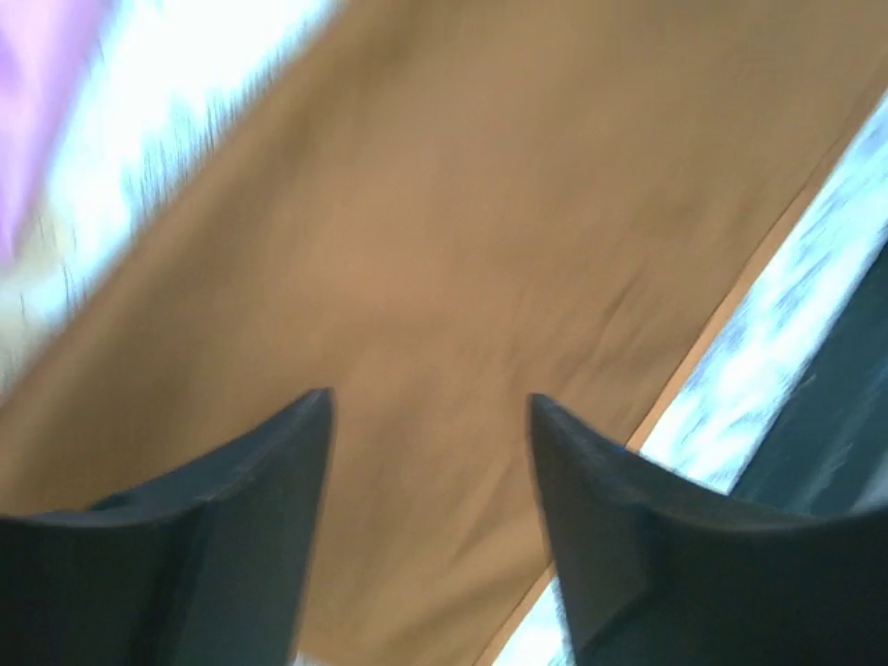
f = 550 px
Input: How far is the cloth at (489,201) from my fingertips, in cm? Reply in plain English.
Output: Around 11.2cm, I'd say.
